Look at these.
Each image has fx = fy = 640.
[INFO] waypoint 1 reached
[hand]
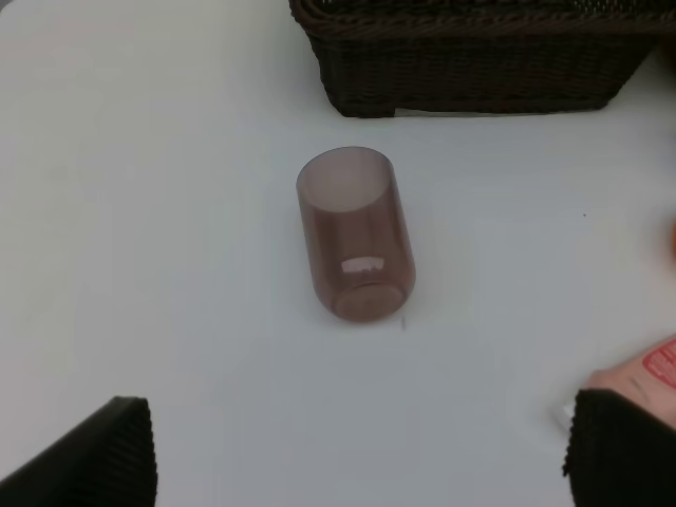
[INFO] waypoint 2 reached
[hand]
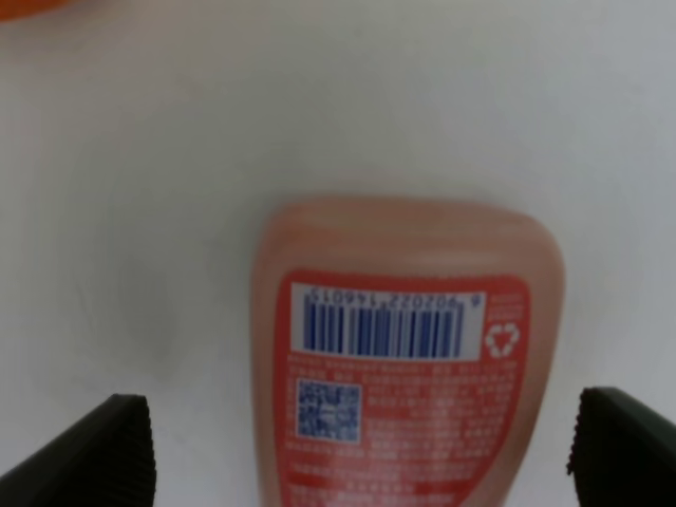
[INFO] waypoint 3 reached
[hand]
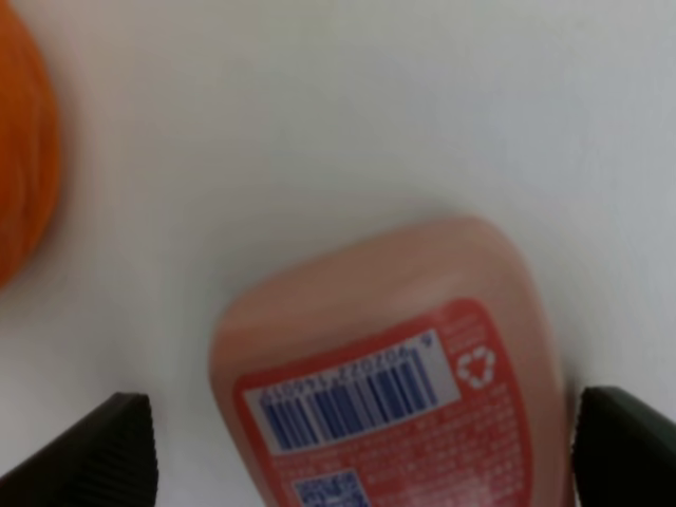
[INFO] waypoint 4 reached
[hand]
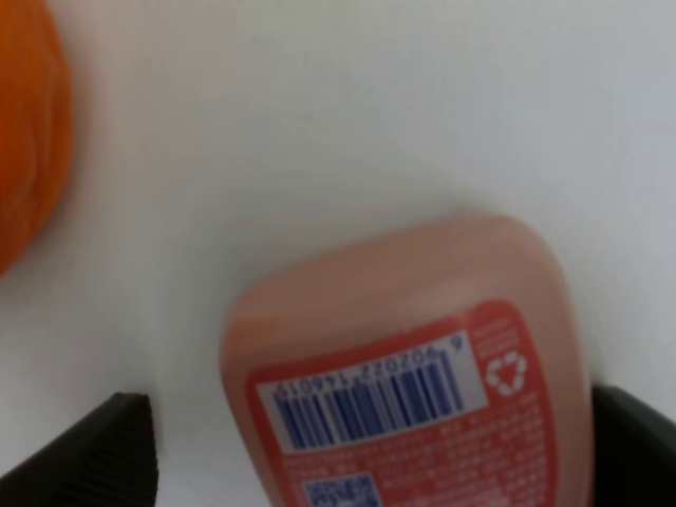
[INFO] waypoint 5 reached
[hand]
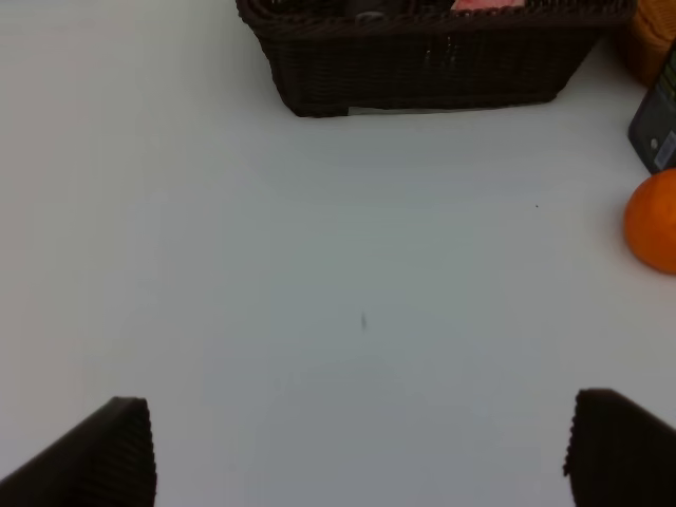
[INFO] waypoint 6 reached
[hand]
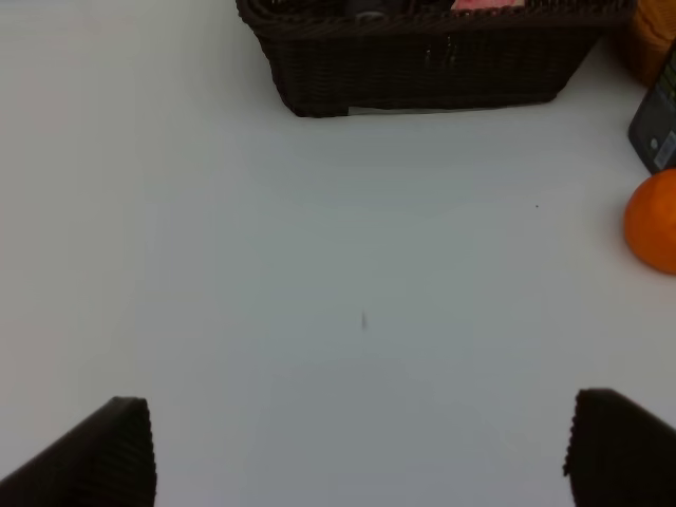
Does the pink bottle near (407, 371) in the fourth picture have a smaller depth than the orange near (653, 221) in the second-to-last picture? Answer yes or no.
yes

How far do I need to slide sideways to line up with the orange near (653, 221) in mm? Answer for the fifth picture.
211 mm right

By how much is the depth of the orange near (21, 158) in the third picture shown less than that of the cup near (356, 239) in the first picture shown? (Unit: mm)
289 mm

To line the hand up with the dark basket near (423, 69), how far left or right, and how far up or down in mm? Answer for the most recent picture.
61 mm right and 14 mm up

